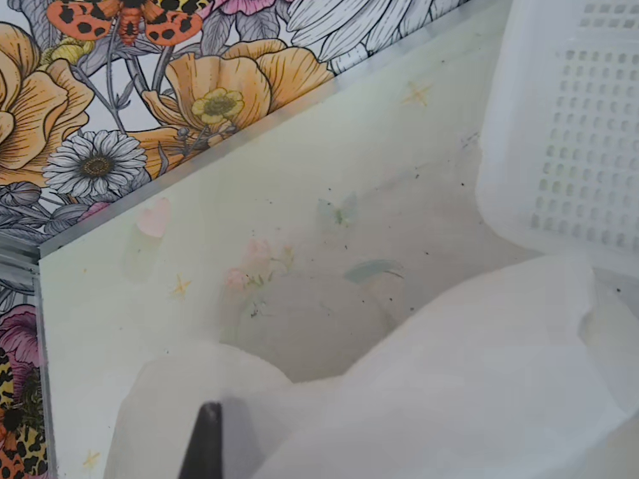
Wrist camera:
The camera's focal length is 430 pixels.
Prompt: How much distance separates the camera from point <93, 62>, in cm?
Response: About 35.8 cm

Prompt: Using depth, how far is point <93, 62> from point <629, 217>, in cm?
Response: About 47.7 cm

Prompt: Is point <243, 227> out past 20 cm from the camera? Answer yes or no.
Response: Yes

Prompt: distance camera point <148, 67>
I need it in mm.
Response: About 391 mm

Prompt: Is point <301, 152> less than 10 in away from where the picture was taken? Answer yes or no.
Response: No

